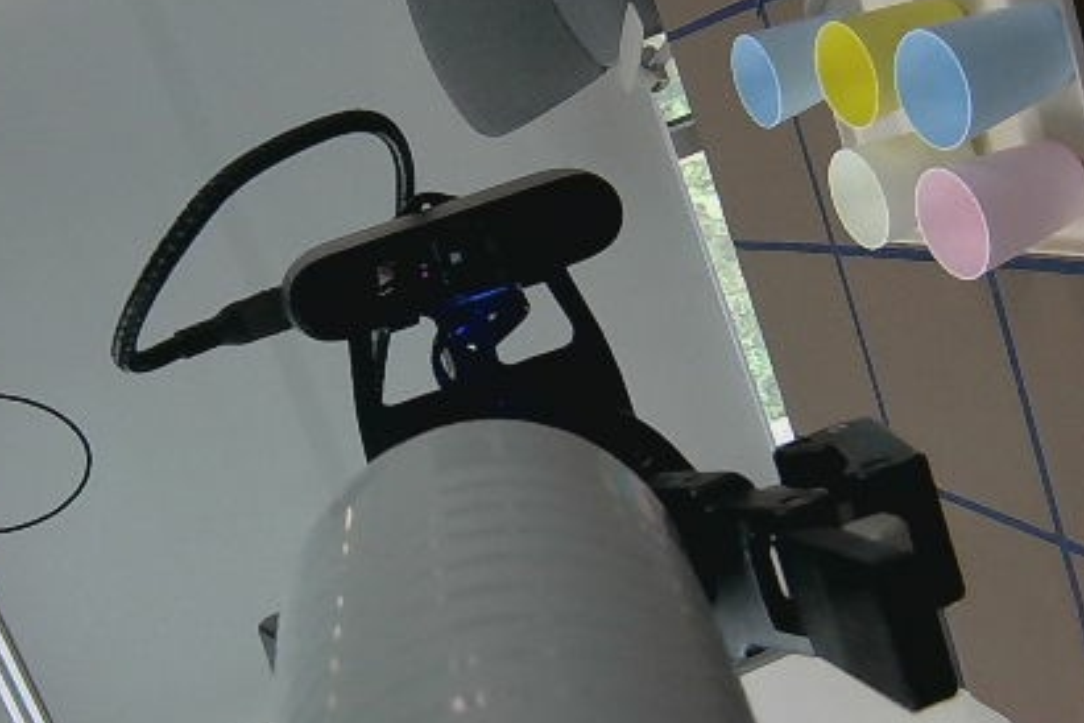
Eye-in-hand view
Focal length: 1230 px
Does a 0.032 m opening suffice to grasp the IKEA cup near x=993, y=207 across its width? no
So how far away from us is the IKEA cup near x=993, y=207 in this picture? 0.754 m
